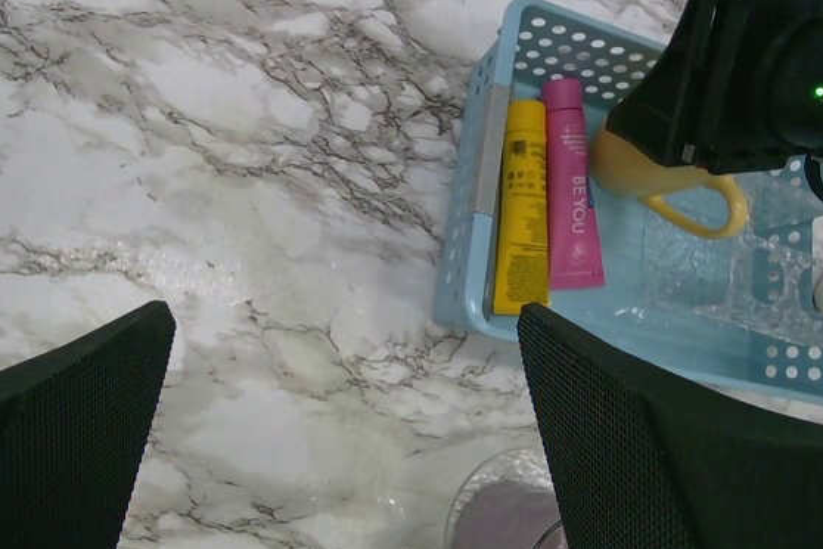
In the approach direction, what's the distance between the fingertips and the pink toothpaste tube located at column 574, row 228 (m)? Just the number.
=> 0.190
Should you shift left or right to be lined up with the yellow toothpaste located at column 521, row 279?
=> right
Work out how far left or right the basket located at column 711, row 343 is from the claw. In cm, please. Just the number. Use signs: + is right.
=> 27.3
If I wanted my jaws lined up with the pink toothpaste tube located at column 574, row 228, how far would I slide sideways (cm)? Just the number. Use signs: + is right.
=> 15.2
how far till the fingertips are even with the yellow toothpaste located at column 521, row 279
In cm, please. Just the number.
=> 15.4
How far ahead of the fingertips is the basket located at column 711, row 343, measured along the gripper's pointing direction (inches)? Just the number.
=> 5.8
